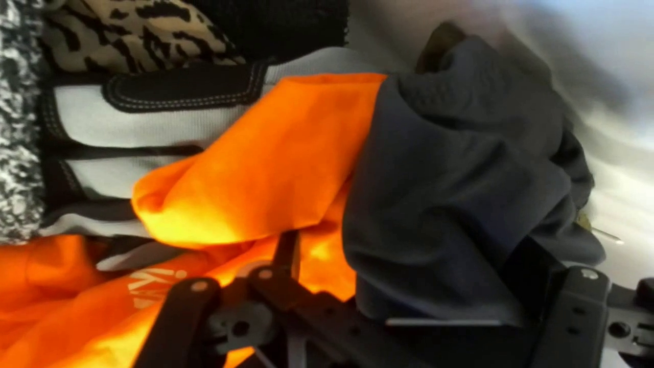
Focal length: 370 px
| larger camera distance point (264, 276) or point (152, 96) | point (152, 96) |
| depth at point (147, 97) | 14.1 cm |
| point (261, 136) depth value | 12.7 cm |
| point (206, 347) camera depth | 9.5 cm |
